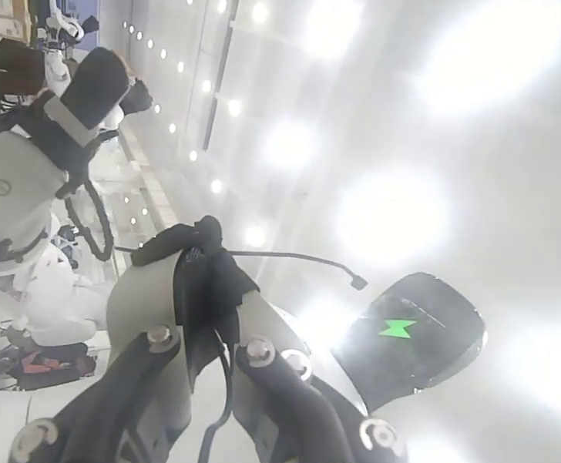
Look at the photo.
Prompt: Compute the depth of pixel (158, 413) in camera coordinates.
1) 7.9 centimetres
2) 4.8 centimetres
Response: 1

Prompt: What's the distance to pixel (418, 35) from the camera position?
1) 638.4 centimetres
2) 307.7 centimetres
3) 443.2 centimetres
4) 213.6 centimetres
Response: 3

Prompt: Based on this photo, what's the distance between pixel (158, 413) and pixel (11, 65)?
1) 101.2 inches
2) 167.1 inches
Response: 1

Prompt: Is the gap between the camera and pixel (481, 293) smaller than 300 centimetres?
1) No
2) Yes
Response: 1

